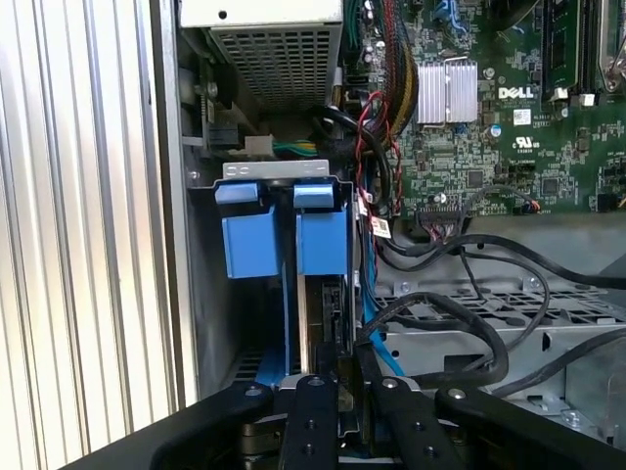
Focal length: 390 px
Tell me how far into the scene the disk at [328, 317] sits, measured from the camera.
Seen from the camera, the disk at [328, 317] lies at a depth of 17.1 cm.
The spot at [527, 223] to the disk at [328, 317], how far?
The vector from the spot at [527, 223] to the disk at [328, 317] has a length of 22.4 cm.
From where this photo was taken, how far away is the spot at [527, 223]?
From the lens, the spot at [527, 223] is about 31.2 cm away.
So how far away from us is the spot at [392, 431] in this picture?
The spot at [392, 431] sits 8.5 cm from the camera.
The spot at [23, 346] is how far from the camera?
The estimated depth of the spot at [23, 346] from the camera is 31.6 cm.
What distance separates the spot at [518, 252] from the spot at [23, 346]?
The spot at [23, 346] lies at a distance from the spot at [518, 252] of about 41.2 cm.
Please verify whether the lens is less than 20 cm from the spot at [518, 252]. Yes or no?
No.
Can you tell me whether the spot at [152, 19] or the spot at [482, 428] is closer to the camera?
Of the spot at [152, 19] and the spot at [482, 428], the one in front from the camera's view is the spot at [482, 428].
